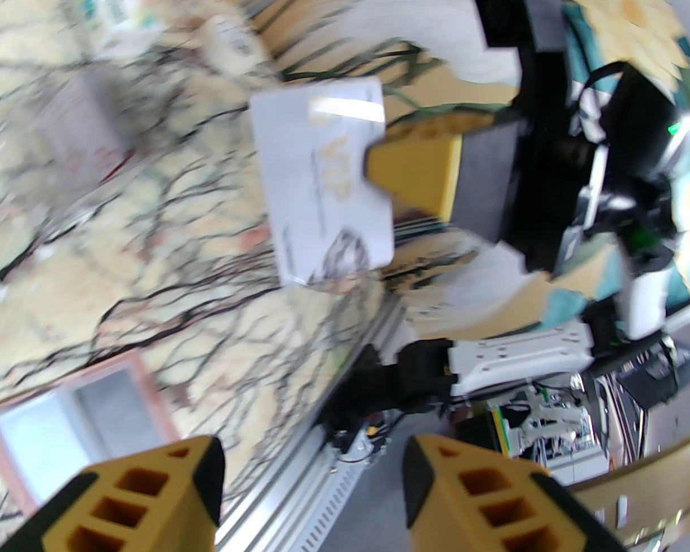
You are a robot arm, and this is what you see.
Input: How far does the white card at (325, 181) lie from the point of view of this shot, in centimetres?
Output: Around 14.6 centimetres.
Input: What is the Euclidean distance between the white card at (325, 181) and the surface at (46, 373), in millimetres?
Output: Roughly 230 millimetres in a straight line.
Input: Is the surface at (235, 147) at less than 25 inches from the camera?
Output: yes
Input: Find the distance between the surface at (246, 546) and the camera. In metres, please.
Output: About 0.276 metres.
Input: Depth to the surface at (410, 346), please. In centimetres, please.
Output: Close to 47.3 centimetres.
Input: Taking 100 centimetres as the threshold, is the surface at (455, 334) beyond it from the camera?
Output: no
